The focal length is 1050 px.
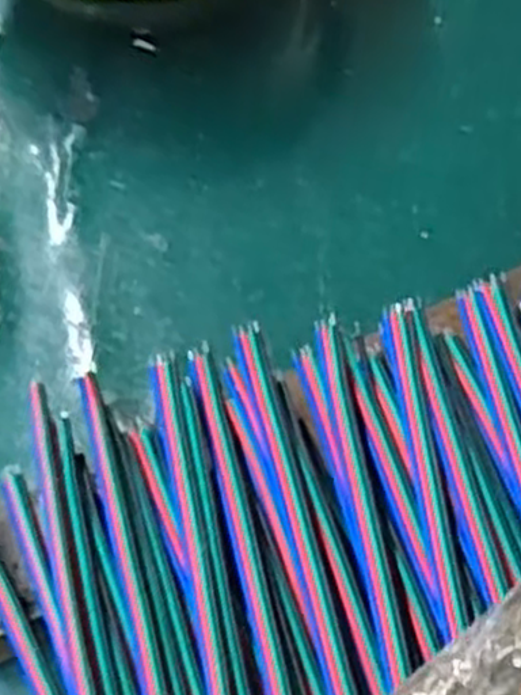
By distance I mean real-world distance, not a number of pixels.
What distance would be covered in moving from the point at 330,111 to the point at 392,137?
0.022 metres

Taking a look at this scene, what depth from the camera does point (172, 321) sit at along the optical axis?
0.900 ft

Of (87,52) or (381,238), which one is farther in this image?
(87,52)

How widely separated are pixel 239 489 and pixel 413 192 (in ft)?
0.372

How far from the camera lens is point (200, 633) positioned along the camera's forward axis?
0.697ft

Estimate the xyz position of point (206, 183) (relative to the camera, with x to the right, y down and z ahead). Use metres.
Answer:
(-0.015, -0.046, 0.299)

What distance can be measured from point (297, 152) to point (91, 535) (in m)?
0.137

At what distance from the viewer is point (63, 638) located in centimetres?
21.2

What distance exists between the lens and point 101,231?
288mm

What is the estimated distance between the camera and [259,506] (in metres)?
0.223

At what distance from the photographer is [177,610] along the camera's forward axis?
21.4cm

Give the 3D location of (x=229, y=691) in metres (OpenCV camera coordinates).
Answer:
(-0.006, 0.069, 0.208)

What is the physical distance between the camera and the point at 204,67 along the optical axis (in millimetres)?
324

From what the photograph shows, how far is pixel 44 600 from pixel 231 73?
0.176 m

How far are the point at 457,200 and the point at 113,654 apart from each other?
0.158 metres

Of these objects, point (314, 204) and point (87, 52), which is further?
point (87, 52)

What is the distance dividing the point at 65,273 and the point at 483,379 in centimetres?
11.5

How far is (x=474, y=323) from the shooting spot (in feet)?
0.780

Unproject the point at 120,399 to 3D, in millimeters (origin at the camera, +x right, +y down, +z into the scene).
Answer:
(-35, 13, 261)

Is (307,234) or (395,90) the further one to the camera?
(395,90)

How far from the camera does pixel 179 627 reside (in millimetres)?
212
